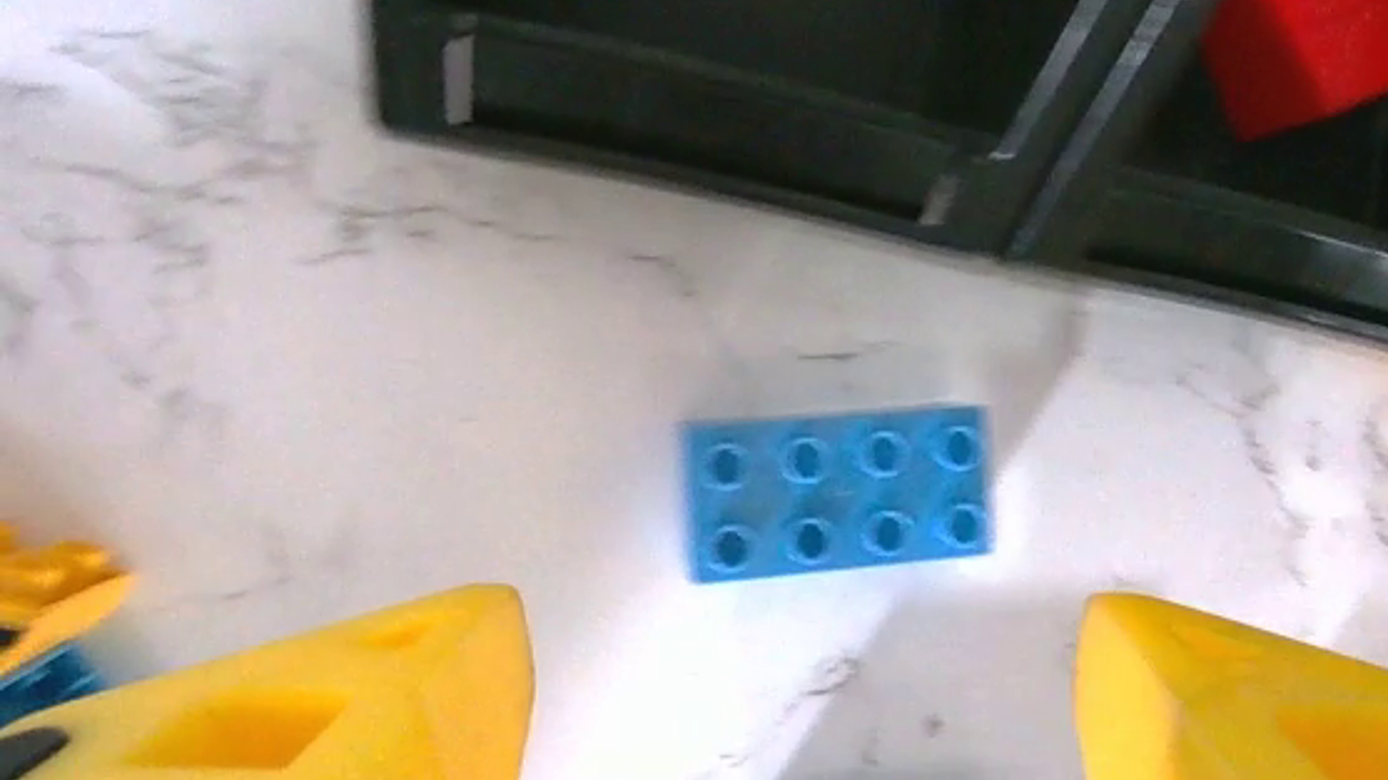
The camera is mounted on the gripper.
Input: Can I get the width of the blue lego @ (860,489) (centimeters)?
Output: Measured across, the blue lego @ (860,489) comes to 3.0 cm.
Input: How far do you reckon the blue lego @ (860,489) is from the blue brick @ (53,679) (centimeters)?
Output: The blue brick @ (53,679) lies at a distance from the blue lego @ (860,489) of about 15.3 cm.
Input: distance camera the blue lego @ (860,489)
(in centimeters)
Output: The estimated depth of the blue lego @ (860,489) from the camera is 19.9 cm.
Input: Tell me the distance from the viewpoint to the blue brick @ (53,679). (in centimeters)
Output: The blue brick @ (53,679) has a depth from the camera of 17.5 cm.
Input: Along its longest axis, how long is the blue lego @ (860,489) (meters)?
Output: The physical length of the blue lego @ (860,489) comes to roughly 0.062 m.
